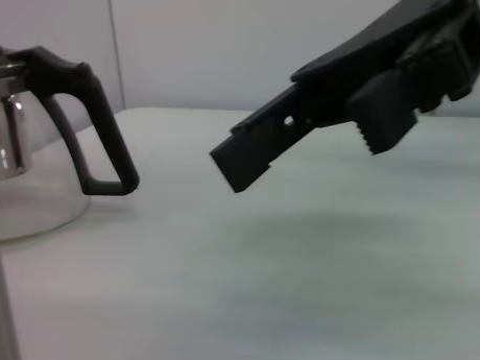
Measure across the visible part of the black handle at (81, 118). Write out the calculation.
Physical size ≈ 10.8 cm
Opposite edges: (43, 48), (122, 194)
Size in pixels = √((122 − 43)² + (194 − 48)²) = 166 px
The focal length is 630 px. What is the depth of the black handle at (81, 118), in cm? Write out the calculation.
Depth = focal length × physical size ÷ size in pixels = 630 × 10.8 ÷ 166 = 41.0 cm
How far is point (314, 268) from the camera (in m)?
0.392
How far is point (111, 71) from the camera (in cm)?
79.9
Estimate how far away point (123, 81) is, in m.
0.823
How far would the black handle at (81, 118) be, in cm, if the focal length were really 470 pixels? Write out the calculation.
Depth = focal length × physical size ÷ size in pixels = 470 × 10.8 ÷ 166 = 30.6 cm
